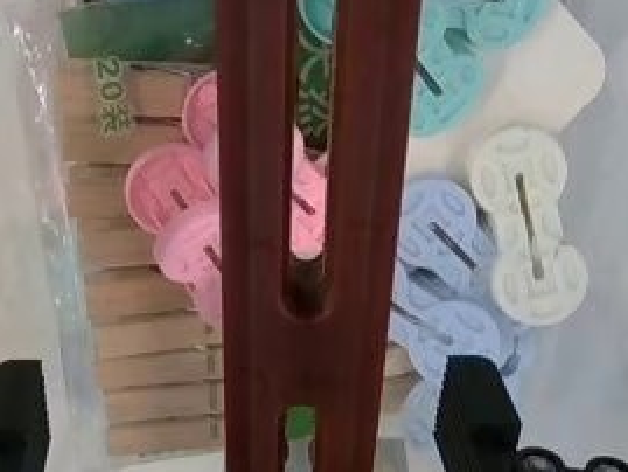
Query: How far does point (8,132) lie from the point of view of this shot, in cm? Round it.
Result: 27 cm
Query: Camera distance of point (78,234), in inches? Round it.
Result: 10 in
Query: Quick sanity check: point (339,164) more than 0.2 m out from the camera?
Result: no
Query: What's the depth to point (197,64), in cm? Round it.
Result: 25 cm
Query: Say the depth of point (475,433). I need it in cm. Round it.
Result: 17 cm
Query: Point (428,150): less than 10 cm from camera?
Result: no
